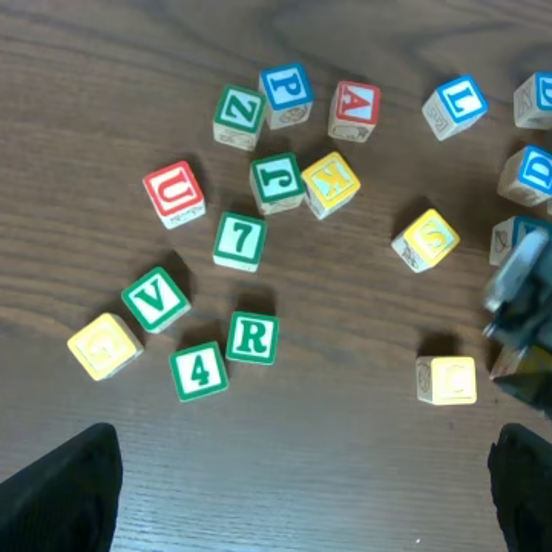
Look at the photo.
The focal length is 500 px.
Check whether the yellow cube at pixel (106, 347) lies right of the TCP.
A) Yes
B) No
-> B
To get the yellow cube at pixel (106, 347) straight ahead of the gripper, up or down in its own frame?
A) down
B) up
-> A
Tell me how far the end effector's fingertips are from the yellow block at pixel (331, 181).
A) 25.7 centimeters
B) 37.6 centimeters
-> A
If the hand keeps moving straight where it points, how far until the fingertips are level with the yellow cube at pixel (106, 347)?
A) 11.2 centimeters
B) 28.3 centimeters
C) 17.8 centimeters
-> C
